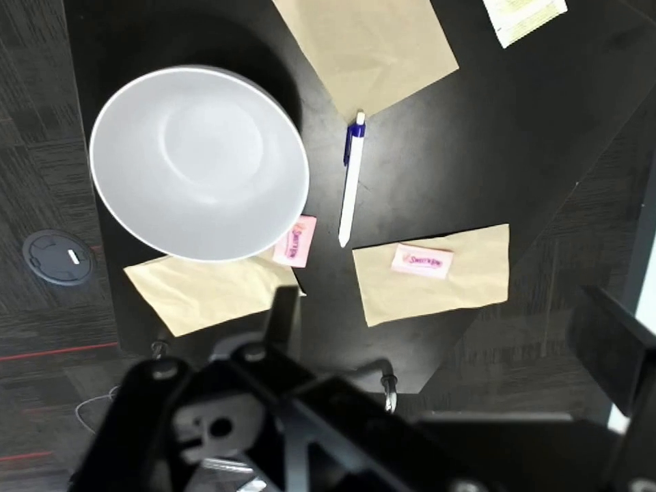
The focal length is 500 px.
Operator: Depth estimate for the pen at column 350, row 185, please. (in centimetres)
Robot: 46.8 centimetres from the camera.
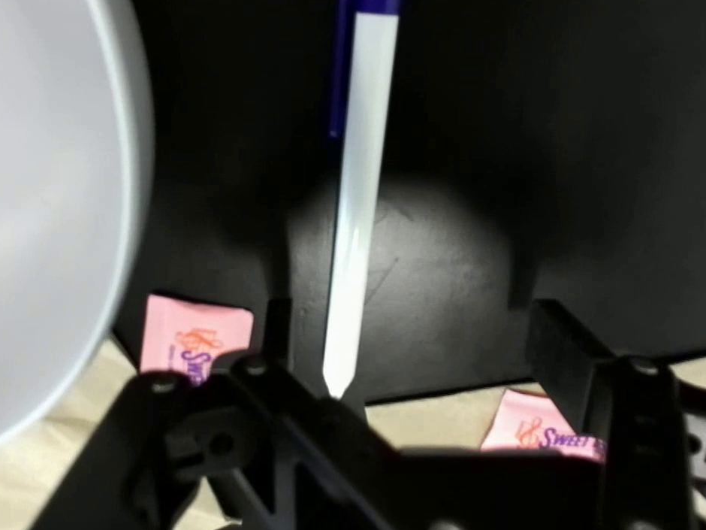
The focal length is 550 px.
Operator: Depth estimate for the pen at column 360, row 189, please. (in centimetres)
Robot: 14.2 centimetres from the camera.
